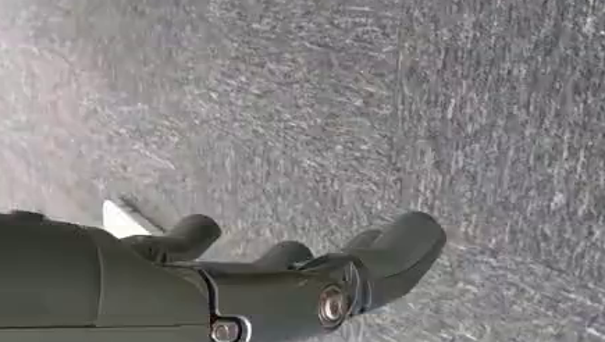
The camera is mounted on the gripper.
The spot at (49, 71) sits sixty-one inches from the camera.
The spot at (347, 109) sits thirty inches from the camera.
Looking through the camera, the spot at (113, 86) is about fifty inches away.
